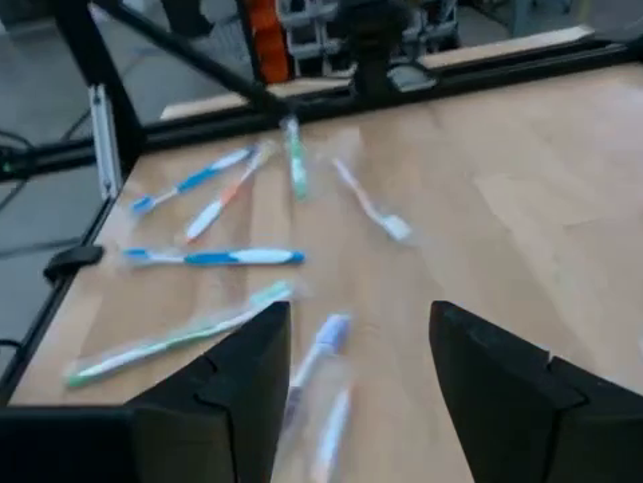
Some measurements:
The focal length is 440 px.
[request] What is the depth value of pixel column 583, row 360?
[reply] 27.8 cm
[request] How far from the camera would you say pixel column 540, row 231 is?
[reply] 37.6 cm
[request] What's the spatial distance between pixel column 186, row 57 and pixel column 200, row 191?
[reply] 19.0 cm
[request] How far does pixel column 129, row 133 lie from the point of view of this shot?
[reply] 61.1 cm
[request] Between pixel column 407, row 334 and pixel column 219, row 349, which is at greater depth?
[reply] pixel column 407, row 334
